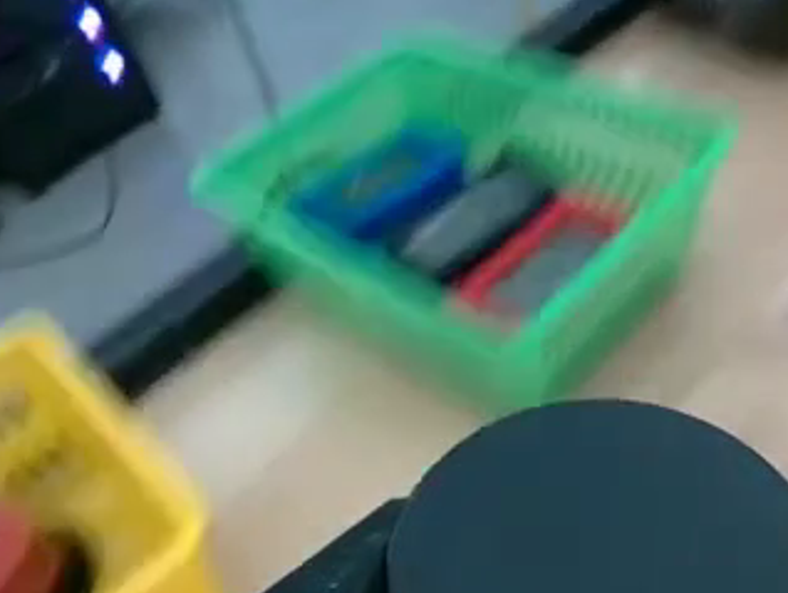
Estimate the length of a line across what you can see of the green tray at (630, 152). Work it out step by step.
True span: about 15.4 cm
Edges: (266, 128), (670, 286)
Span in the image = sqrt((670 - 266)^2 + (286 - 128)^2) = 434 px
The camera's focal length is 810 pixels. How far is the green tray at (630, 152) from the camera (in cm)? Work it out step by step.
Depth = focal length * true span / span in the image = 810 * 15.4 / 434 = 28.7 cm
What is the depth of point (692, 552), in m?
0.084
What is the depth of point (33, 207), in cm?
198.2
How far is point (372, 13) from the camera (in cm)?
235.1
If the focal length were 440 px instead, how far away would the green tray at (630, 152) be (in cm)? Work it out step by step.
Depth = focal length * true span / span in the image = 440 * 15.4 / 434 = 15.6 cm
